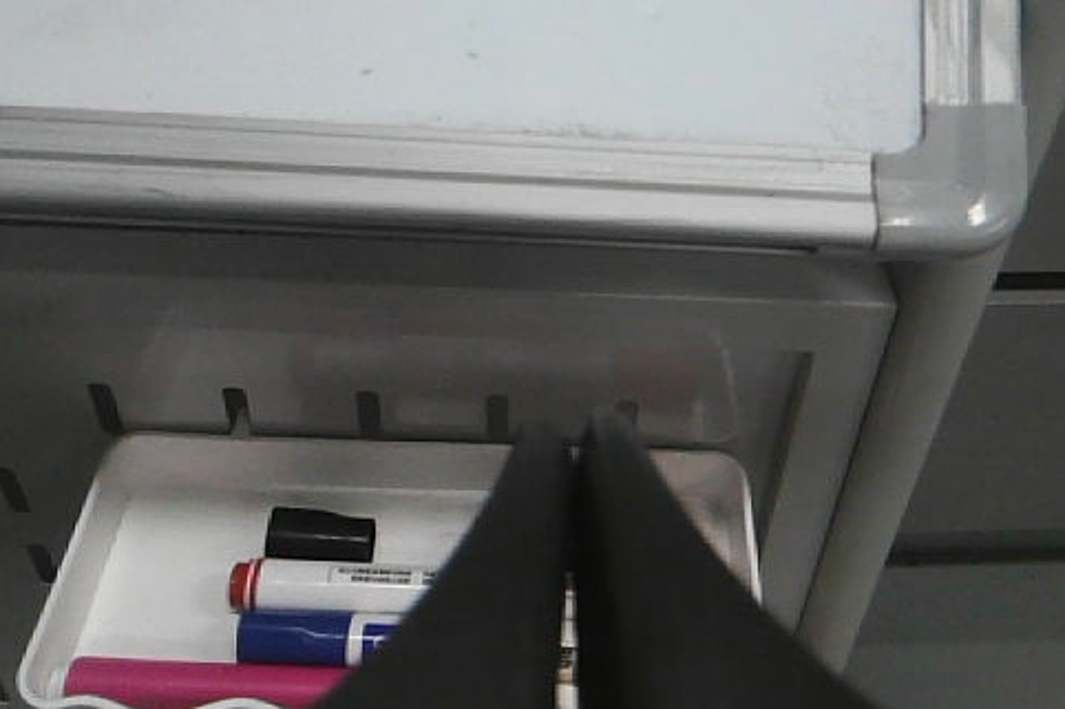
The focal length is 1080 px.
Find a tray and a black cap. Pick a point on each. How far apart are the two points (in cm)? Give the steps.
Tray: at (138, 517), depth ≈ 33.0 cm
Black cap: at (323, 531), depth ≈ 33.2 cm
Difference across the image ≈ 5.6 cm
Depth difference = 33.2 − 33.0 = 0.2 cm
Straight-line distance = √(difference across the image² + depth difference²) = √(5.6² + 0.2²) = 5.6 cm
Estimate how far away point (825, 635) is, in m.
0.391
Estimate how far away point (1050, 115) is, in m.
0.244
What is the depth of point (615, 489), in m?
0.096
